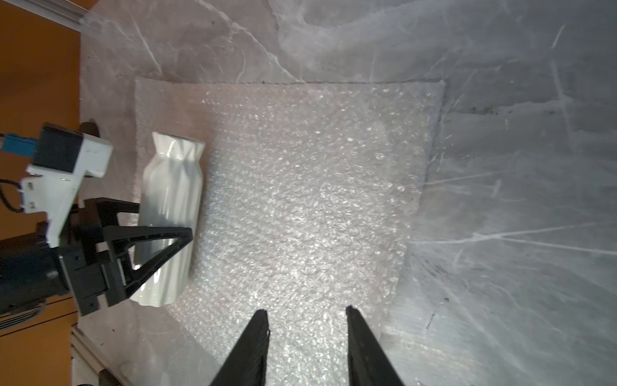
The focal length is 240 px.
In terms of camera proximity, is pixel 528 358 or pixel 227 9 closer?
pixel 528 358

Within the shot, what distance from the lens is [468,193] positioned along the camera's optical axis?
152 millimetres

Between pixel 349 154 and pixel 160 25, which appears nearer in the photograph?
pixel 349 154

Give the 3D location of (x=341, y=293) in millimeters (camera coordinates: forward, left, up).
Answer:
(200, -28, -79)

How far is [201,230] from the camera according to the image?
302 mm

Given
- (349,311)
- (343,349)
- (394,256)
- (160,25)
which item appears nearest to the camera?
(349,311)

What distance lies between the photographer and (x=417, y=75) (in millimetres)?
167

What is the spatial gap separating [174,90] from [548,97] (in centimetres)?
39.4

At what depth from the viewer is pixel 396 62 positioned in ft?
0.57

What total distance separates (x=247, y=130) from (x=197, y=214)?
0.380 feet

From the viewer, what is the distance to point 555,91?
130 millimetres

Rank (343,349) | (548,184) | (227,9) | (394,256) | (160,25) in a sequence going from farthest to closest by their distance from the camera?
(160,25), (227,9), (343,349), (394,256), (548,184)

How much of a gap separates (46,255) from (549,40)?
392 millimetres

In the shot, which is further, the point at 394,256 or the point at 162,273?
the point at 162,273

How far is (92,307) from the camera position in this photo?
0.21 meters

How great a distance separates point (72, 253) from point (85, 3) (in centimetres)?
68.5

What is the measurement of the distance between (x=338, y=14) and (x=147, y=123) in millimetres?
339

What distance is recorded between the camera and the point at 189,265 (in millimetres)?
316

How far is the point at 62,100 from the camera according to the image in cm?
57.0

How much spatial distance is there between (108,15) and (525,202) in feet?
2.31

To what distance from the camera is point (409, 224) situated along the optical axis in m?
0.17

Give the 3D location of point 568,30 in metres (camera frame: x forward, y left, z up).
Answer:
(0.127, -0.141, 0.082)

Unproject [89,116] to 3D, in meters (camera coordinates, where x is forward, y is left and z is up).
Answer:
(0.523, 0.492, 0.160)
